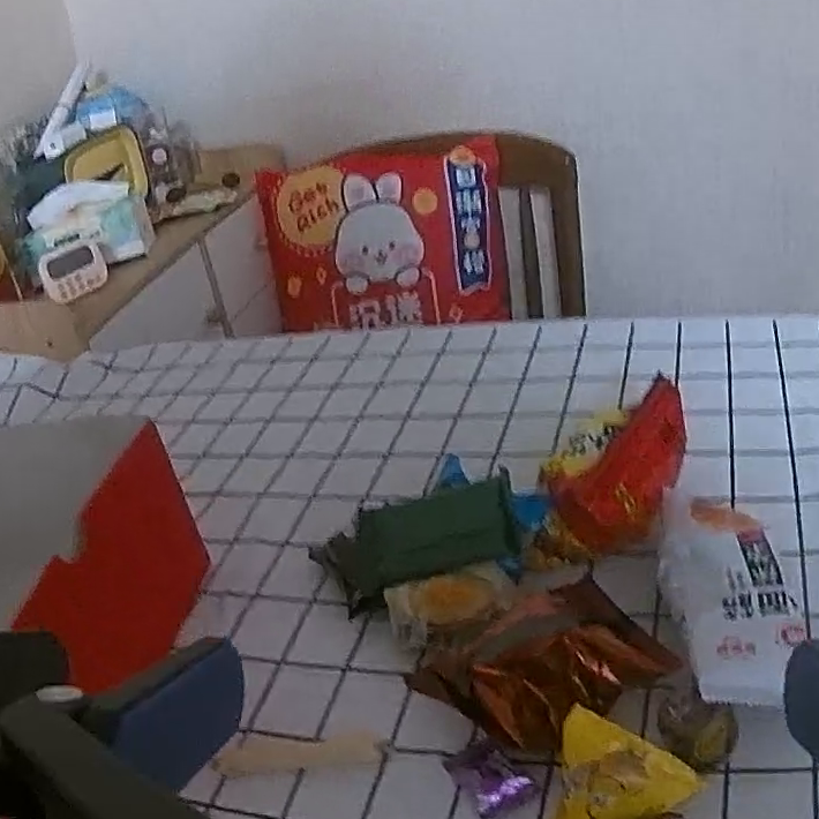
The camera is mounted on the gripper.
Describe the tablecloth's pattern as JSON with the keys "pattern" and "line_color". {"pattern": "grid", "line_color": "black"}
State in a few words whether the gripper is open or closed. It is open.
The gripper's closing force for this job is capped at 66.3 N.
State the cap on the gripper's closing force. The closing force is capped at 66.3 N.
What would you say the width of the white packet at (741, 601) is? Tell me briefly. 5.5 centimetres, roughly.
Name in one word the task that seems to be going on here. Sorting
